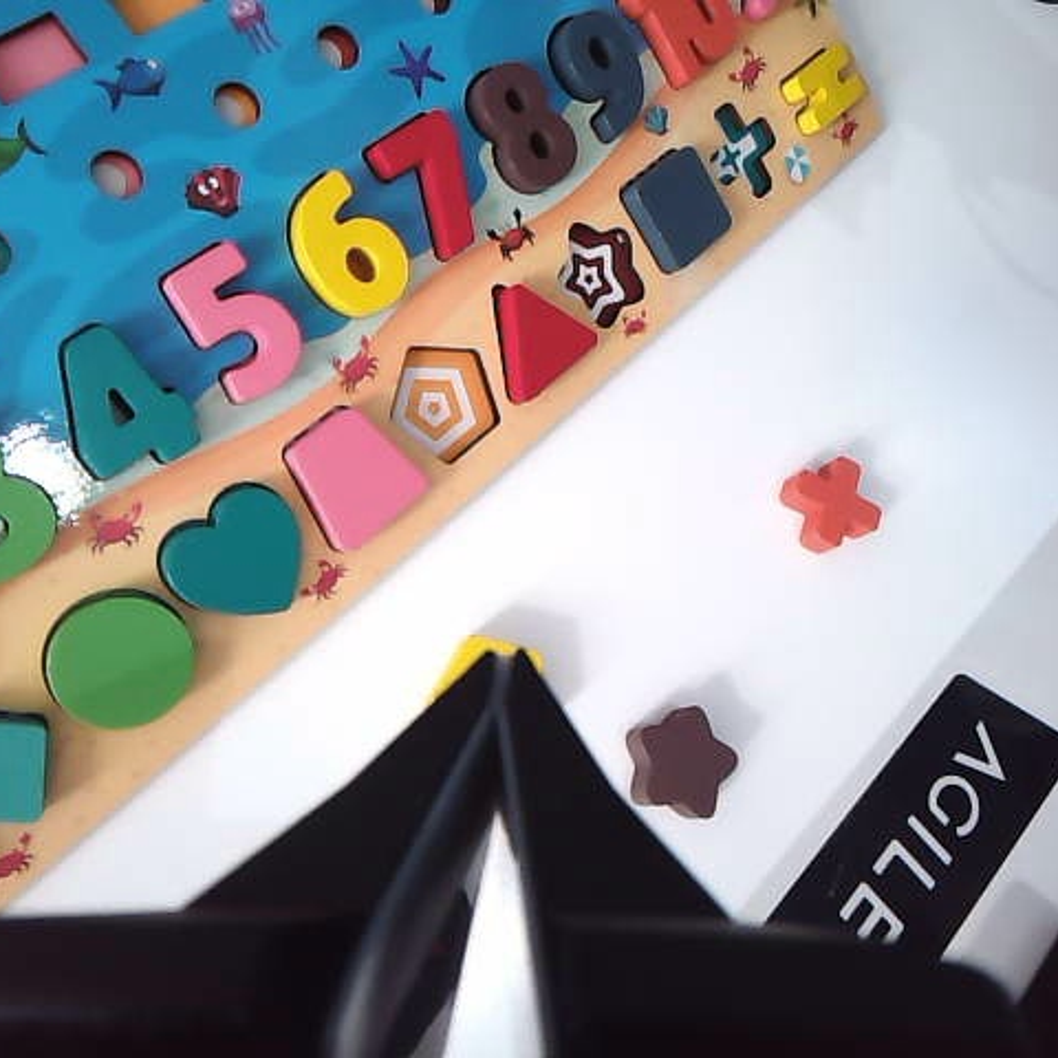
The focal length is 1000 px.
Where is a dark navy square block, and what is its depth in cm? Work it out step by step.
Pixel: (677, 208)
Edge pixels: (652, 164), (703, 251)
Size in pixels = √((703 - 652)² + (251 - 164)²) = 101 px
Physical size ≈ 3.3 cm
Distance from the camera = focal length × physical size / size in pixels = 1000 × 3.3 / 101 = 32.7 cm
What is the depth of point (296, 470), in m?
0.267
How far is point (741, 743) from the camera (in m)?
0.316
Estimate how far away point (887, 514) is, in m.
0.358
